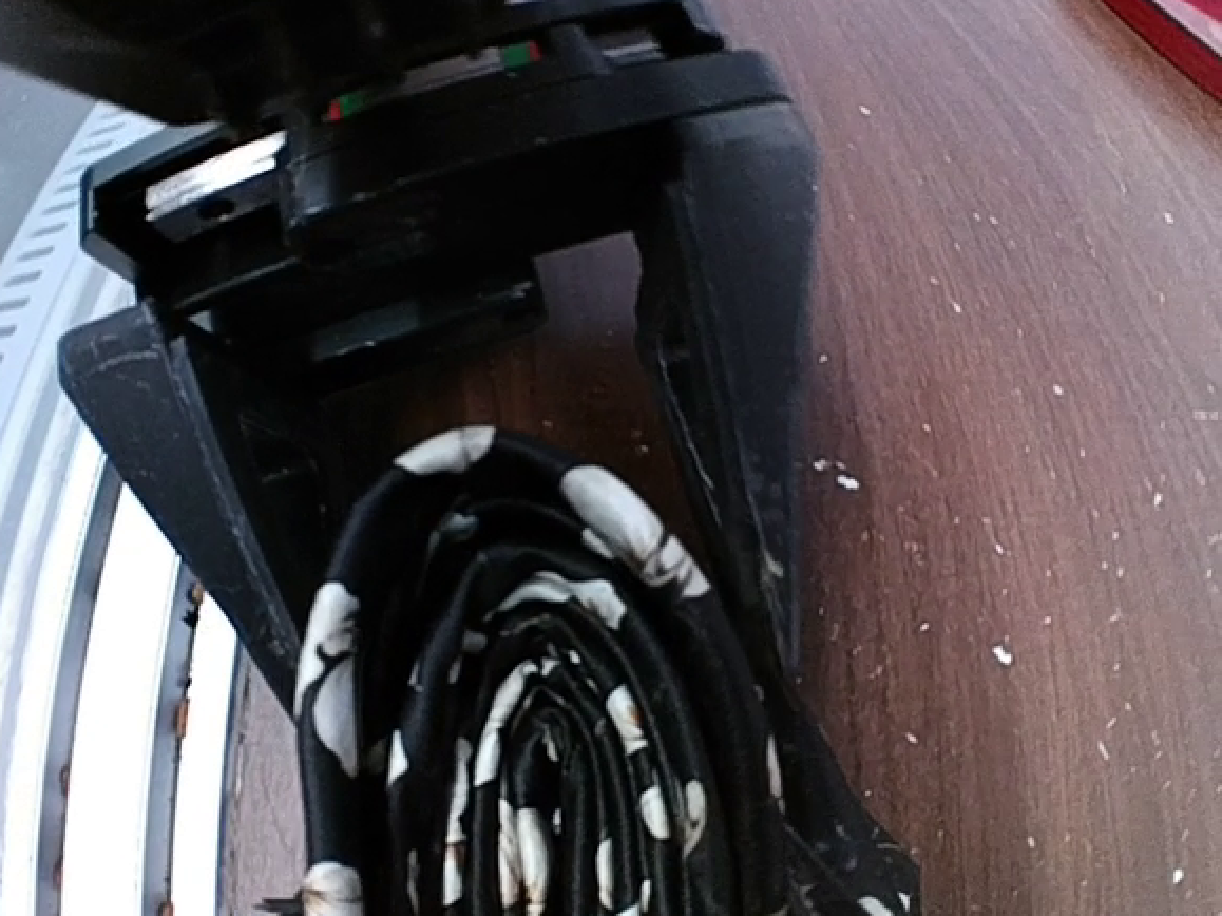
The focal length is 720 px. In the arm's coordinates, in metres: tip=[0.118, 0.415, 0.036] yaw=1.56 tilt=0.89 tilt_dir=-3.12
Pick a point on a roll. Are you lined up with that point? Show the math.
Roll: pixel (547, 756)
Spot straight below the gripper: (567, 860)
Gap right in the picture ≈ -0.001 m
Gap up in the picture ≈ 0.014 m
Picture right, in the arm's axes = (cos(yaw), sin(yaw)) = (cos(1.56), sin(1.56)) = (0.011, 1.000)
Picture up, in the arm's axes = (-sin(yaw), cos(yaw)) = (-1.000, 0.011)
Move = gap right · picture right + gap up · picture up = -0.001 · (0.011, 1.000) + 0.014 · (-1.000, 0.011) = (-0.014, -0.001) m
New position = tip + move = (0.118, 0.415) + (-0.014, -0.001) = (0.104, 0.414) m
Distance to move = √((-0.014)² + (-0.001)²) = 0.014 m
Lined up (within 0.02 m)? 0.014 < 0.02, so yes
